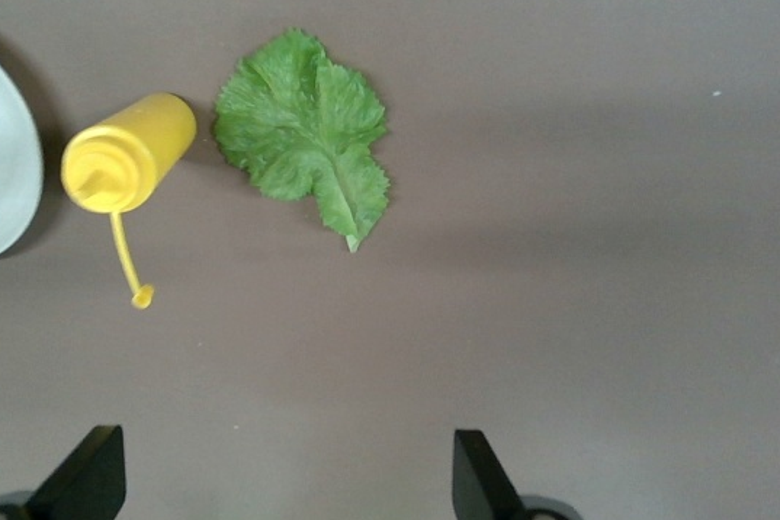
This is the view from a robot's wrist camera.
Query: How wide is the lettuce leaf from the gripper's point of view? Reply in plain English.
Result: I'd say 14.6 centimeters.
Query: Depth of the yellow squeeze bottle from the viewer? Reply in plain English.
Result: Somewhere near 28.3 centimeters.
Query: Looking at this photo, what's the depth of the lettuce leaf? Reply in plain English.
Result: Depth: 41.1 centimeters.
